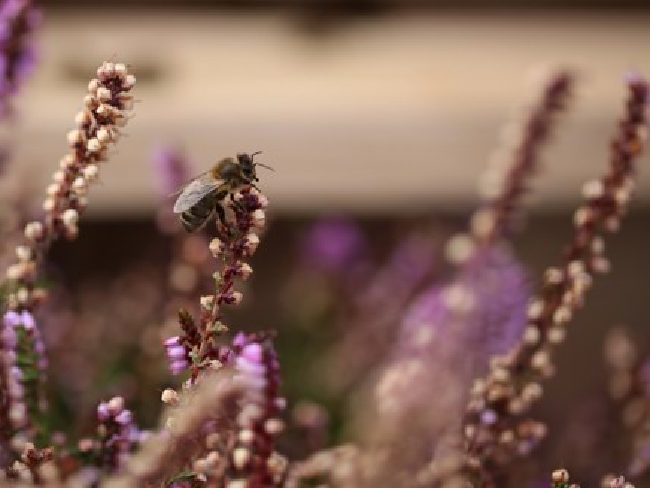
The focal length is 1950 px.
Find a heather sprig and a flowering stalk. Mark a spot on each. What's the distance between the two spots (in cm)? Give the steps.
Heather sprig: at (29, 255), depth ~ 23.8 cm
Flowering stalk: at (464, 302), depth ~ 28.3 cm
Offset across the image ~ 5.9 cm
Depth offset = 28.3 - 23.8 = 4.5 cm
Total distance = sqrt(offset across the image**2 + depth offset**2) = sqrt(5.9**2 + 4.5**2) = 7.4 cm
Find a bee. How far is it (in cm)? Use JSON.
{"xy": [215, 190], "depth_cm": 25.0}
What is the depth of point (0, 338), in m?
0.227
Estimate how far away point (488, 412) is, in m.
0.244
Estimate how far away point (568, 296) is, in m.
0.255
